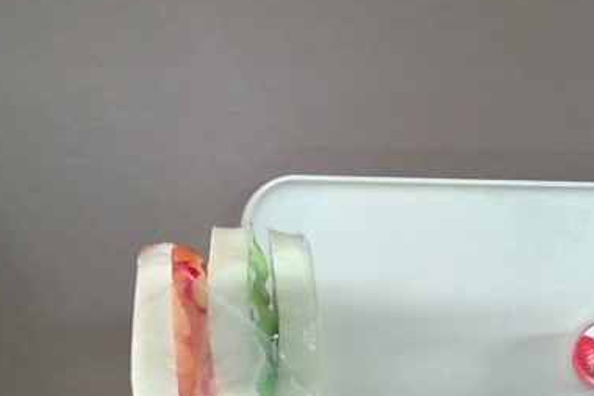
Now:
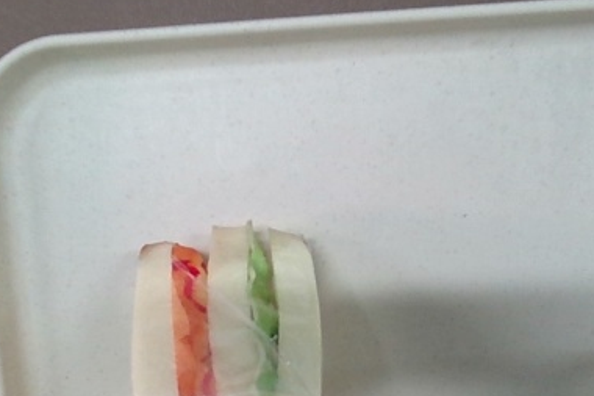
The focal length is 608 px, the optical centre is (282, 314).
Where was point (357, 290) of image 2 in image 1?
[421, 302]
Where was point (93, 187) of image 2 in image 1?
hidden
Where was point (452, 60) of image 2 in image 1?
[473, 198]
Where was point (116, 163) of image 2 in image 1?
[310, 234]
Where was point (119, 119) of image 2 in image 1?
[314, 213]
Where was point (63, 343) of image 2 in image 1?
hidden
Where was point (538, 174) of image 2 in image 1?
[508, 253]
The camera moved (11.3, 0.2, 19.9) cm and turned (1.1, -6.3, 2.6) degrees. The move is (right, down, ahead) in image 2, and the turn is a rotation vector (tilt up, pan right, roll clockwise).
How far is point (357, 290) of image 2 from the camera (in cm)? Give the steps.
Match in image 1: (421, 302)
Lens distortion: small
Corrected for the turn = (421, 302) rotated by (-1.1, 6.3, -2.6) degrees = (493, 305)
Disparity in x = 493 - 357 = 136 px
Pixels from centre = 493 - 282 = 211 px
Depth = (focal length * move right - pixels from centre * move ahead) / disparity = (608 * 11.3 - 211 * 19.9) / 136 = (6870.4 - 4198.9) / 136 = 2671.5 / 136 = 19.6 cm
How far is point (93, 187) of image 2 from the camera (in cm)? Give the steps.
Match in image 1: hidden, so can't triangulate
Estimated depth ≈ 19.7 cm
